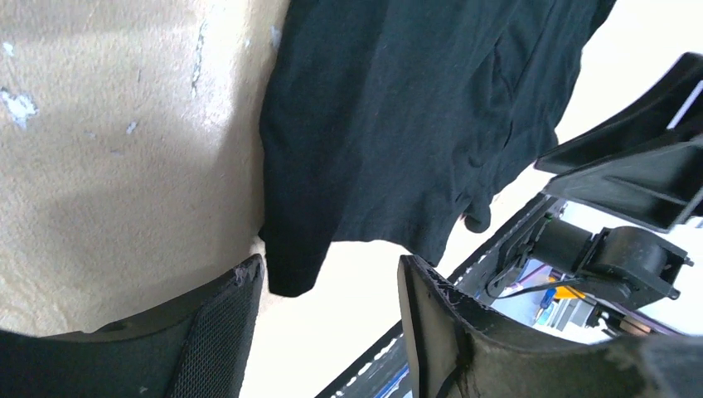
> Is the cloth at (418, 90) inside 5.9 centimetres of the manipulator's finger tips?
Nope.
